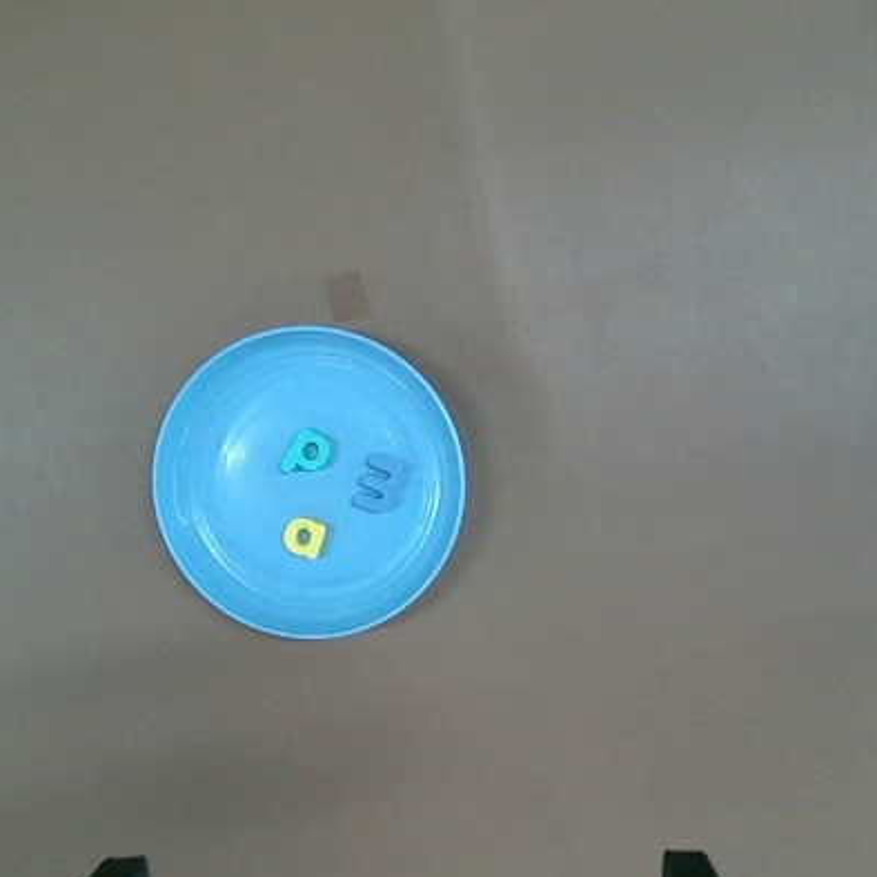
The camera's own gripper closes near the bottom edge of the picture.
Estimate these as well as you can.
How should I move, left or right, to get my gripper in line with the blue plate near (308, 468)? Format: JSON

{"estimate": "left"}

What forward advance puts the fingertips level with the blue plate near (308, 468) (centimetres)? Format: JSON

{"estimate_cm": 40.5}

